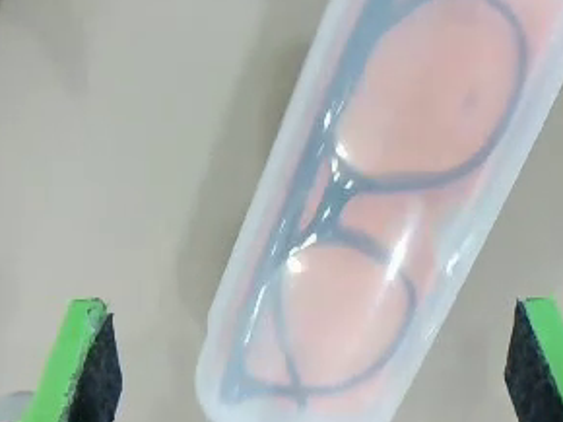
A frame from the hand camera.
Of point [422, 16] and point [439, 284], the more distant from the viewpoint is point [439, 284].
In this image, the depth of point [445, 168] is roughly 19.9 cm.
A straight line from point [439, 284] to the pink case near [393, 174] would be 4.0 cm long.
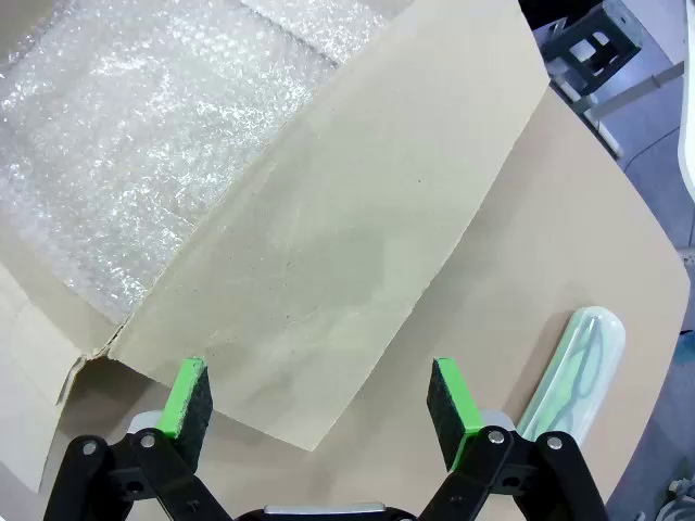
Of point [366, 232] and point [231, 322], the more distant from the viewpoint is point [366, 232].
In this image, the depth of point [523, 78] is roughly 25.5 cm.
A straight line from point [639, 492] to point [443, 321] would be 220.7 cm long.
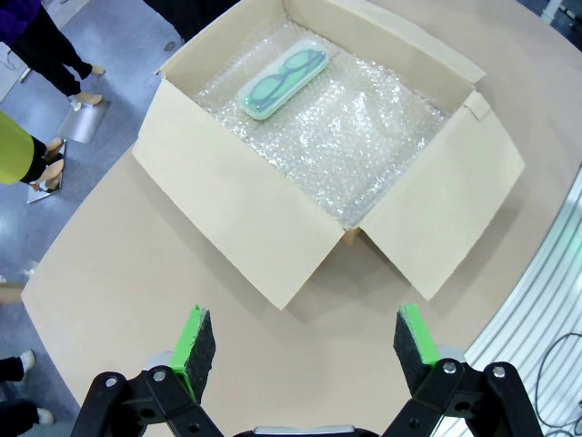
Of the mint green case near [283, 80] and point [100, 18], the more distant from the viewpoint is point [100, 18].
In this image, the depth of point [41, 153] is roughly 154.1 cm.
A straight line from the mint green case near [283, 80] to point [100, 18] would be 266.5 cm long.
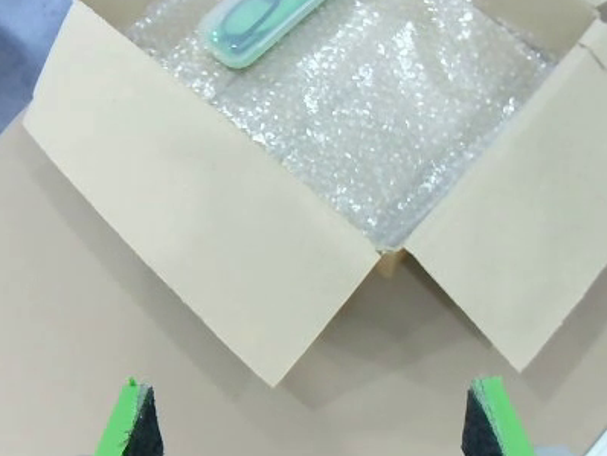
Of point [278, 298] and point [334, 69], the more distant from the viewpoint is point [334, 69].
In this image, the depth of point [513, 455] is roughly 10.0 cm.
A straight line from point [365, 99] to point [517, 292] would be 20.8 cm long.
